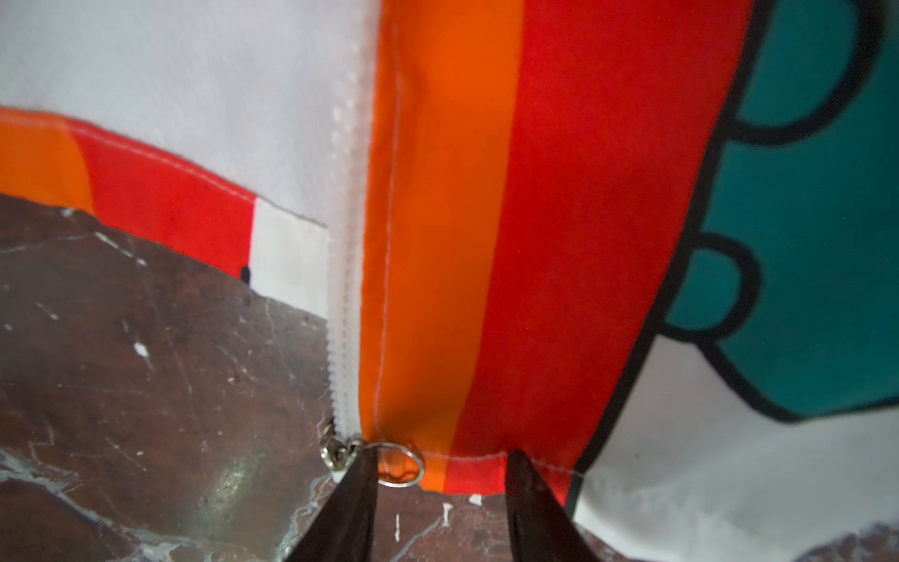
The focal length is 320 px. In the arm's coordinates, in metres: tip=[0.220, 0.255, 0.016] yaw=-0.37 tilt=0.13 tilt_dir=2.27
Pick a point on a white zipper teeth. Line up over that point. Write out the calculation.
White zipper teeth: at (351, 135)
Where the gripper would land: (435, 456)
Gap right in the image ≈ -0.018 m
Gap up in the image ≈ 0.084 m
Image right, in the arm's axes = (cos(yaw), sin(yaw)) = (cos(-0.37), sin(-0.37)) = (0.932, -0.362)
Image up, in the arm's axes = (-sin(yaw), cos(yaw)) = (0.362, 0.932)
Move = gap right * image right + gap up * image up = -0.018 * (0.932, -0.362) + 0.084 * (0.362, 0.932) = (0.014, 0.085) m
Goal = tip + move = (0.220, 0.255) + (0.014, 0.085) = (0.234, 0.340) m
Distance to move = sqrt(0.014^2 + 0.085^2) = 0.086 m
Lined up to begin with (within 0.02 m)? 0.086 >= 0.02, so no
